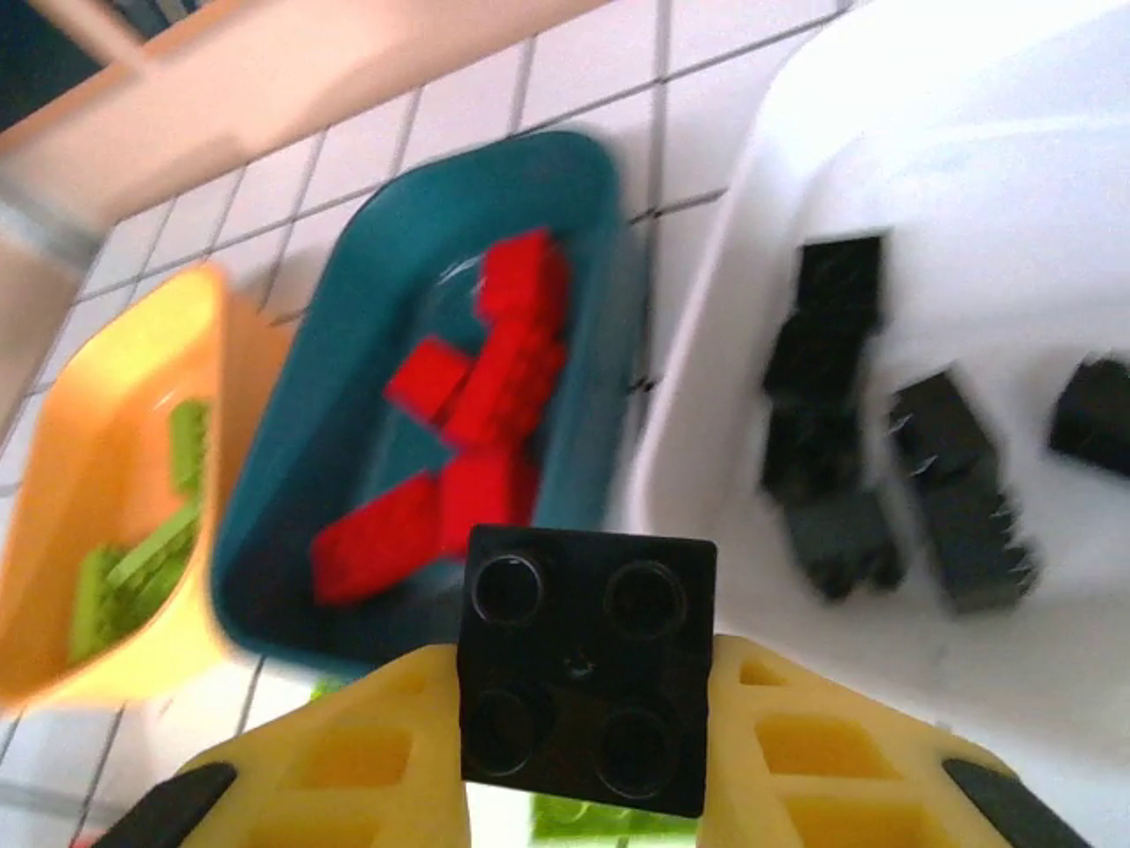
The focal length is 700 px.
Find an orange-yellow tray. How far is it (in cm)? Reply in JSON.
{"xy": [96, 486], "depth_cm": 43.9}
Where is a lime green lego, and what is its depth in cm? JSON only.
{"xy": [189, 414], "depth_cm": 41.0}
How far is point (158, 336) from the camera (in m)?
0.46
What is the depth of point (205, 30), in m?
0.52
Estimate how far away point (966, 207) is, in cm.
26.8
